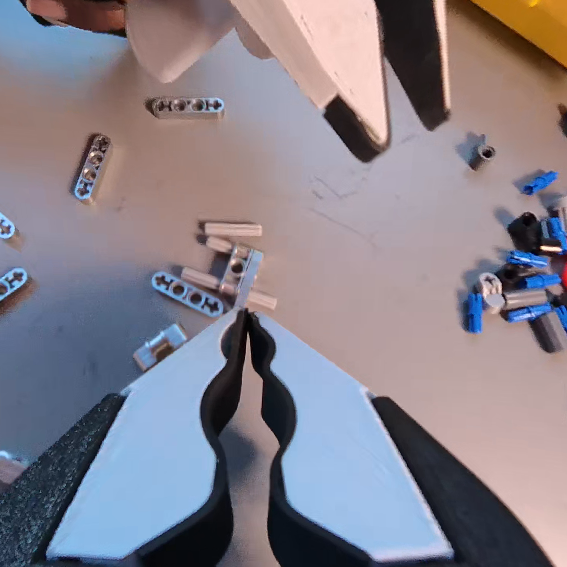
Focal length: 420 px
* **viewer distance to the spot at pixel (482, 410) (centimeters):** 16.5
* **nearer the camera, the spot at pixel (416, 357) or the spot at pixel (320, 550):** spot at pixel (320, 550)
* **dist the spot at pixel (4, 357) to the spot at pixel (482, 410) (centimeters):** 18.9
